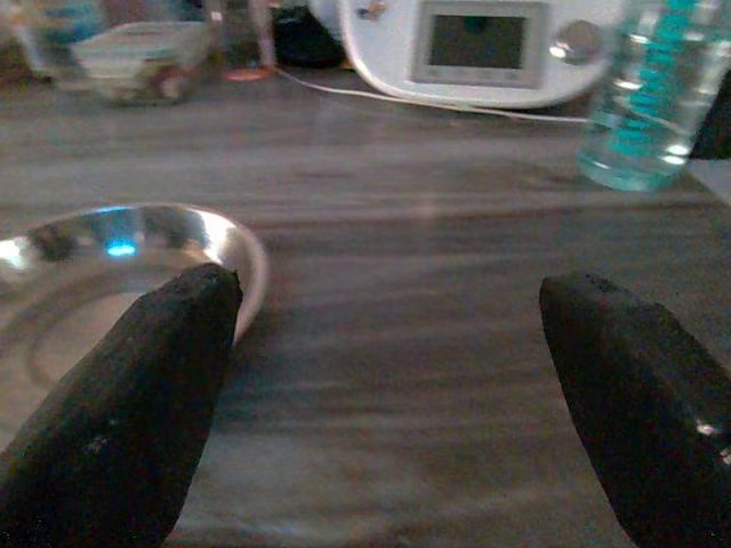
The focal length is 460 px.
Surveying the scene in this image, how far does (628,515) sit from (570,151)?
33.9 centimetres

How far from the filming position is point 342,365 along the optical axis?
0.19 meters

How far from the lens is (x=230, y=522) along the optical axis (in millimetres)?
138

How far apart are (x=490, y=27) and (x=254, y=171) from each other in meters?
0.26

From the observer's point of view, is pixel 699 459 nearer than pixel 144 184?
Yes

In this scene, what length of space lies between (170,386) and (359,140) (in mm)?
339

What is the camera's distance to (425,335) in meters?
0.20

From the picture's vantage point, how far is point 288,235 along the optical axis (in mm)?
266

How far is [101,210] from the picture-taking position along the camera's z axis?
237mm

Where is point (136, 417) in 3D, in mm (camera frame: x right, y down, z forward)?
(-30, 20, 60)

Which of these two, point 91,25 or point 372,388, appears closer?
point 372,388

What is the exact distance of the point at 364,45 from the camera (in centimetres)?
44.6

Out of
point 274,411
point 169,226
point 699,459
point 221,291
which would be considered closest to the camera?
point 699,459

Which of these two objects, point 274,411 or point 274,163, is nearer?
point 274,411

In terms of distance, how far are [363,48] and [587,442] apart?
440 mm

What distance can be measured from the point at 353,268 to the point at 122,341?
0.18 m

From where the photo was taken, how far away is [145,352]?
0.07m

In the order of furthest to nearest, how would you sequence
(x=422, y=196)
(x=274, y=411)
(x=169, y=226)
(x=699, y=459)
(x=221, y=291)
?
(x=422, y=196)
(x=169, y=226)
(x=274, y=411)
(x=221, y=291)
(x=699, y=459)

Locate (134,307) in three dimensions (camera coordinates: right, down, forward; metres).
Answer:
(-0.038, 0.007, 0.075)

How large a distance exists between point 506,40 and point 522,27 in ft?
0.06

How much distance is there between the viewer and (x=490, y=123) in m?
0.41

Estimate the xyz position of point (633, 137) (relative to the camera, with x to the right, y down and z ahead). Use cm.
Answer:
(17.5, -8.3, 29.9)

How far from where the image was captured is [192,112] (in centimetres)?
44.3
